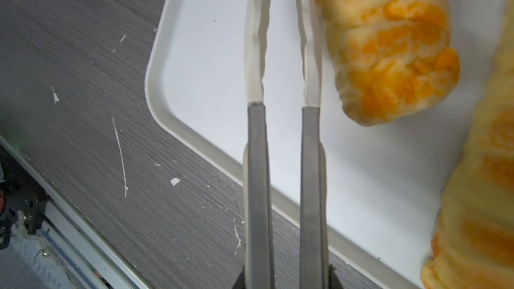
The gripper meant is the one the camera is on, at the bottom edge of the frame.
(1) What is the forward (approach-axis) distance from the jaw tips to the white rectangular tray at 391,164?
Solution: 7.2 centimeters
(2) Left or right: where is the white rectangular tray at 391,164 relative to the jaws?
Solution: Right
